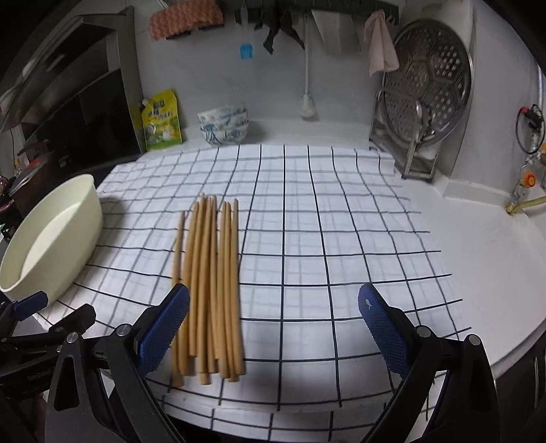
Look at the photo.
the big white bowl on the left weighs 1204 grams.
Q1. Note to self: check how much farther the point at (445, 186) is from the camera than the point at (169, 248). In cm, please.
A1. 6.2

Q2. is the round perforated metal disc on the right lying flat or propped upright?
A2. it's propped upright in a metal stand.

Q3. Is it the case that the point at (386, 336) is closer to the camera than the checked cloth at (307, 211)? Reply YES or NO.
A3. YES

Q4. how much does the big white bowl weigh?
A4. the big white bowl weighs 1204 grams.

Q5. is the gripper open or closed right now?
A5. the gripper is open, with its two blue-tipped fingers spread apart.

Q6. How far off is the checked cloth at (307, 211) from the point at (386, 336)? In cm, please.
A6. 22.7

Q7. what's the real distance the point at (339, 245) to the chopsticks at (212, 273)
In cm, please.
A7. 14.9

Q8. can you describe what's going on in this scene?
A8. a gripper is reaching over a counter covered with a white cloth with a dark grid pattern, where a bunch of wooden sticks lies side by side. there's a big white bowl on the left, with a yellow-green packet and some blue and white bowls near the back. a round perforated metal disc stands on the right, and a few cloths hang along the wall.

